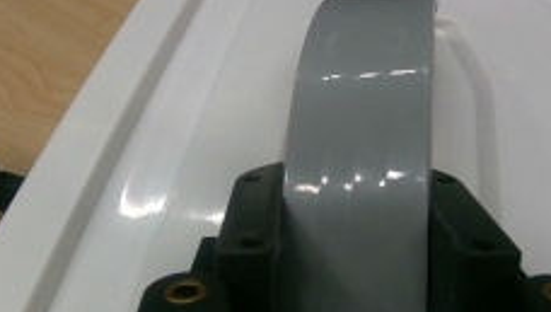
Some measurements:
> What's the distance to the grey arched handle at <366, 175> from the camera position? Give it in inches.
4.0
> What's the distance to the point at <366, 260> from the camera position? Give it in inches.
3.8
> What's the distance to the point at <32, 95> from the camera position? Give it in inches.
14.6
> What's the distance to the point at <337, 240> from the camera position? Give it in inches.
3.9
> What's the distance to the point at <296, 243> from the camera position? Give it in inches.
4.0
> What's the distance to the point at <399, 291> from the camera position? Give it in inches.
3.7
